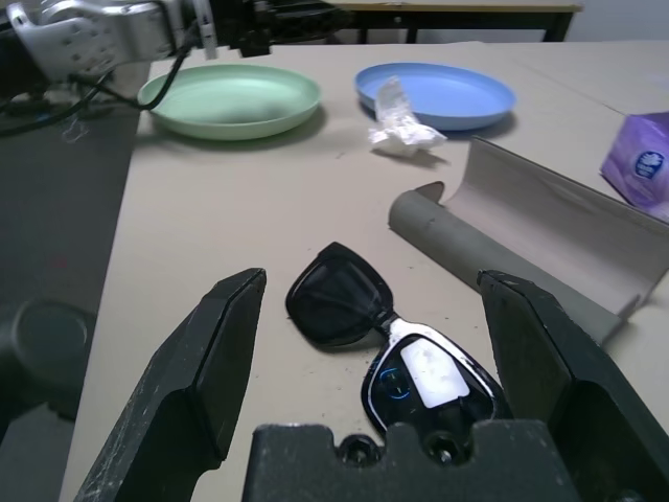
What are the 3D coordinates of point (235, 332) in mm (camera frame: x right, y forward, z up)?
(-23, 101, -20)

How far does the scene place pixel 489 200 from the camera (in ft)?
1.032

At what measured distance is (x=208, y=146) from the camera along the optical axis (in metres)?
0.376

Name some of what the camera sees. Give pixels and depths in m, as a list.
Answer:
- sunglasses (340,298): 0.219 m

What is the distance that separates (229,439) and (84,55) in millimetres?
343

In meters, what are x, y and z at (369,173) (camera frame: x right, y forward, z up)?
(0.034, 0.358, 0.067)

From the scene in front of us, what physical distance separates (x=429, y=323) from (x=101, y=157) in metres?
1.987

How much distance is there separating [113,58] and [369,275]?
0.281m

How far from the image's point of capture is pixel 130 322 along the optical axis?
0.212m

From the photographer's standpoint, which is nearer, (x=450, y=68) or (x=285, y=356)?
(x=285, y=356)

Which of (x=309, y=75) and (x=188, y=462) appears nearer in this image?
(x=188, y=462)

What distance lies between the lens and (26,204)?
151.0 centimetres

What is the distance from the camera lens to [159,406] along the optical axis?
73 mm

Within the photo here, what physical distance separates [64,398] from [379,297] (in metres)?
0.314

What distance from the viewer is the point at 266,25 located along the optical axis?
34.0 centimetres

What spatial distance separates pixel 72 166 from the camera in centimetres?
174.4

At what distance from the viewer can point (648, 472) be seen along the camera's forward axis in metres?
0.063

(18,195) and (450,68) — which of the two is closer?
(450,68)
